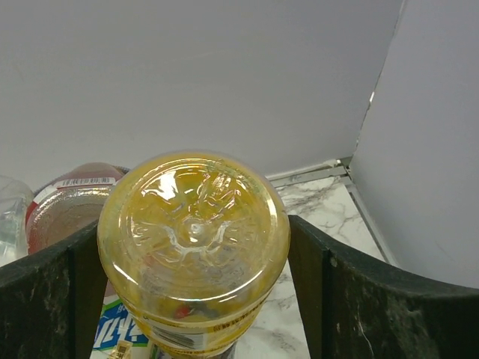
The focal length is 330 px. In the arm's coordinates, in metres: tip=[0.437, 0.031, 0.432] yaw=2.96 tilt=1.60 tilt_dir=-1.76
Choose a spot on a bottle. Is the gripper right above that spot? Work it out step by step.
Bottle: pixel (194, 241)
Where the gripper would land: (198, 221)
Offset right in the picture ≈ 0.003 m
Offset up in the picture ≈ -0.025 m
Picture right, in the arm's axes = (cos(yaw), sin(yaw)) = (cos(2.96), sin(2.96)) = (-0.984, 0.181)
Picture up, in the arm's axes = (-sin(yaw), cos(yaw)) = (-0.181, -0.984)
Move = offset right × picture right + offset up × picture up = 0.003 × (-0.984, 0.181) + (-0.025) × (-0.181, -0.984) = (0.002, 0.025) m
Goal = tip + move = (0.437, 0.031) + (0.002, 0.025) = (0.439, 0.056) m
Distance to move = √(0.002² + 0.025²) = 0.025 m
Lined up (within 0.02 m)? 0.025 ≥ 0.02, so no
